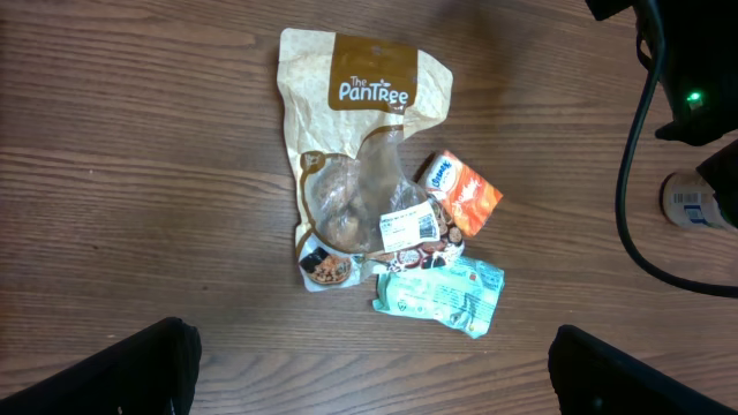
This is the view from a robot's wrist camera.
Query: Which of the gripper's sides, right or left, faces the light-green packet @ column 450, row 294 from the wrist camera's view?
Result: right
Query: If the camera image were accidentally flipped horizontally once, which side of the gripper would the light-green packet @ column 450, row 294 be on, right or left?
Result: left
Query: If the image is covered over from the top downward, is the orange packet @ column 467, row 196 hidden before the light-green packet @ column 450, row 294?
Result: yes
